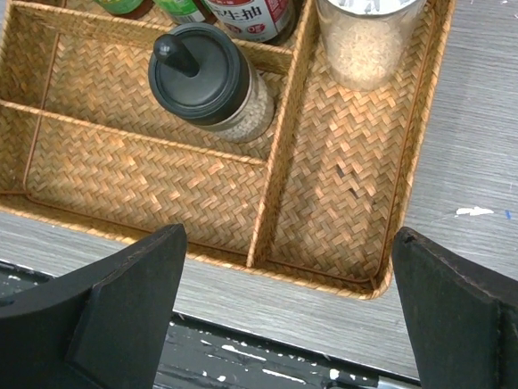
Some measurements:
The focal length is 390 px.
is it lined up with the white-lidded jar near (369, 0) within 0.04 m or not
no

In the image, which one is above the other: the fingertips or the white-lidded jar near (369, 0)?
the white-lidded jar near (369, 0)

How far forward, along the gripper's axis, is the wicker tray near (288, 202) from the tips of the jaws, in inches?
about 5.1 in

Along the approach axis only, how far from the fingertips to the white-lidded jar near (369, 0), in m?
about 0.105 m

